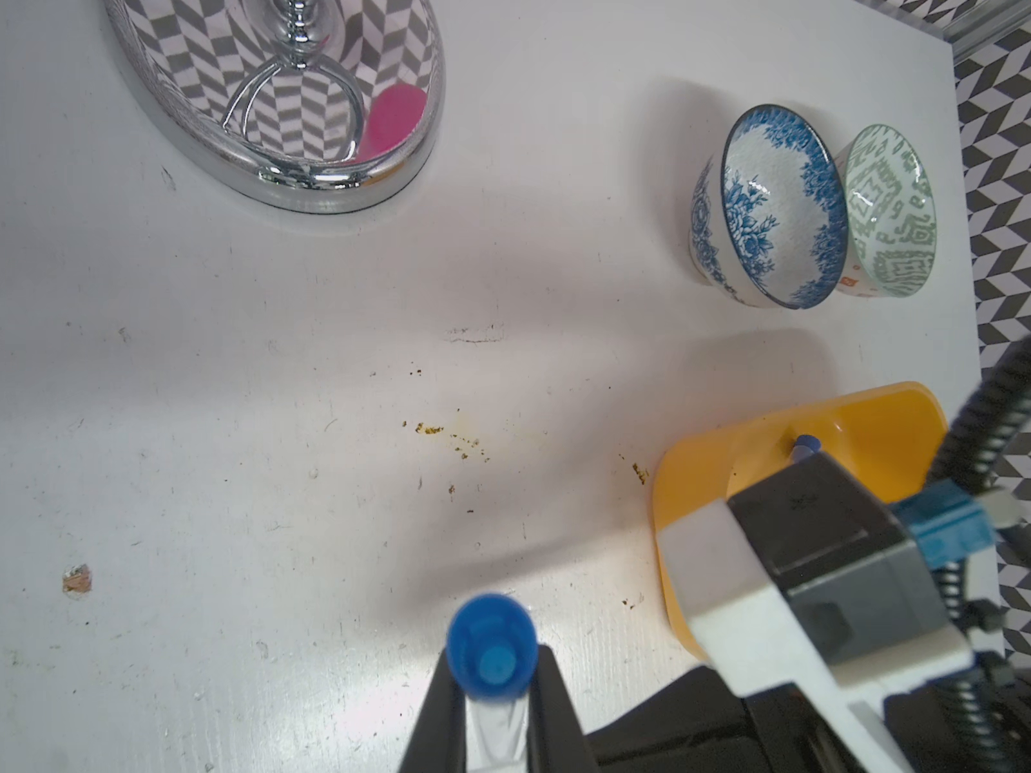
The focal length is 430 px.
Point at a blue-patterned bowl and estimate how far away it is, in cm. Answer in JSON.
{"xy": [770, 239], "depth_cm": 32.8}
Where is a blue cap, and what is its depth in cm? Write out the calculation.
Location: (491, 634)
Endpoints: (446, 647), (537, 647)
Span in the image = 537 - 446 = 91 px
Physical span ≈ 1.7 cm
Depth = focal length × physical span / span in the image = 430 × 1.7 / 91 = 8.0 cm
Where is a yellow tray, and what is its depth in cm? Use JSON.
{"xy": [878, 430], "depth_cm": 34.4}
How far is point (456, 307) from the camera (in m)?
0.25
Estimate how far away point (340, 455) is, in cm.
22.2
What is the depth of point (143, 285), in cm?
19.4
